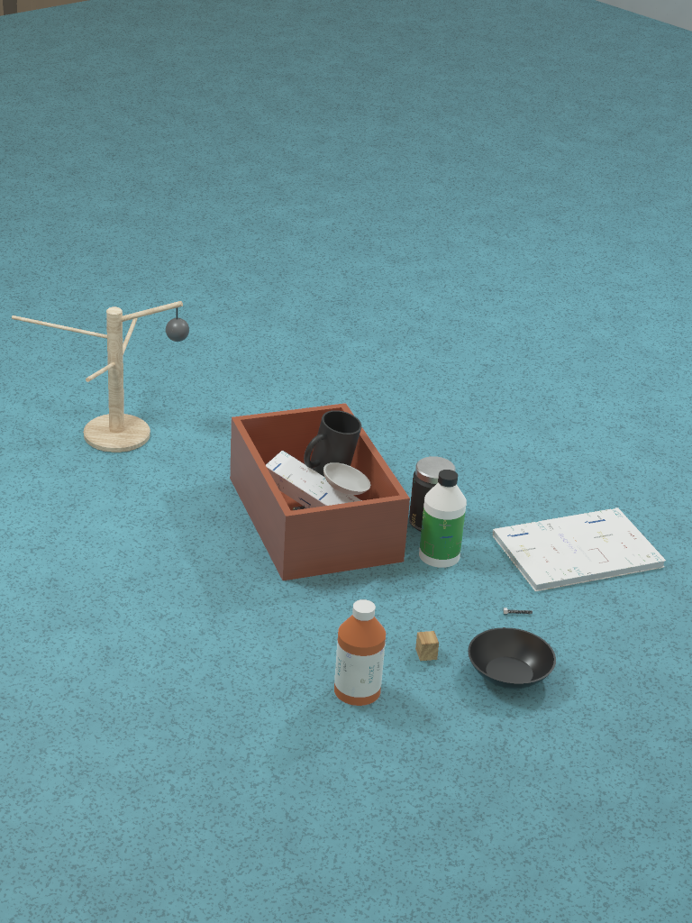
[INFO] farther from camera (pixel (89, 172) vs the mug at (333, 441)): pixel (89, 172)
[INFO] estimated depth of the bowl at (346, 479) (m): 2.53
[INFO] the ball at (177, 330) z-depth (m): 2.62
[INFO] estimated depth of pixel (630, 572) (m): 2.50
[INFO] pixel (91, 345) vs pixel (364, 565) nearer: pixel (364, 565)
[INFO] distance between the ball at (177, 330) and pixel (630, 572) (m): 0.84
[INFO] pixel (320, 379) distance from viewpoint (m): 2.98
